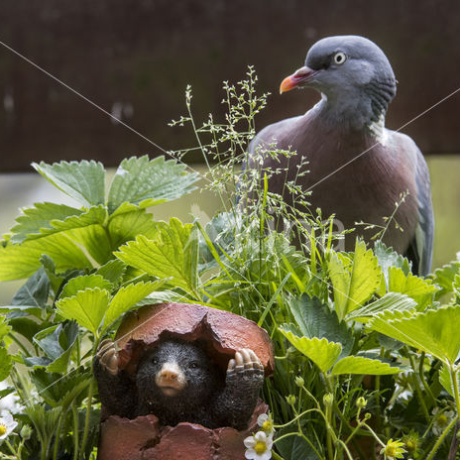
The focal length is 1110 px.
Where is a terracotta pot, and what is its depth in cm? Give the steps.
Position in the image: (191, 329)
Edges: (118, 329), (269, 337)
Apparent span = sqrt((269 - 118)^2 + (337 - 329)^2) = 151 px
Physical span ≈ 8.1 cm
Depth = focal length * physical span / apparent span = 1110 * 8.1 / 151 = 59.5 cm
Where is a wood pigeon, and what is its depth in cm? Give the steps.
Position in the image: (346, 141)
Edges: (308, 52), (419, 274)
Apparent span = sqrt((419 - 308)^2 + (274 - 52)^2) = 248 px
Physical span ≈ 19.2 cm
Depth = focal length * physical span / apparent span = 1110 * 19.2 / 248 = 85.9 cm
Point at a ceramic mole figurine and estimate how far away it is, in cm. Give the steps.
Position in the image: (180, 384)
Edges: (95, 376), (258, 392)
Apparent span = sqrt((258 - 95)^2 + (392 - 376)^2) = 164 px
Physical span ≈ 8.7 cm
Depth = focal length * physical span / apparent span = 1110 * 8.7 / 164 = 58.9 cm
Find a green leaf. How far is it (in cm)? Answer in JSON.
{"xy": [30, 258], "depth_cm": 70.5}
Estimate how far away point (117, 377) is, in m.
0.598
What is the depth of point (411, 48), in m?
1.094
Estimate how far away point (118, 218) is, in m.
0.686
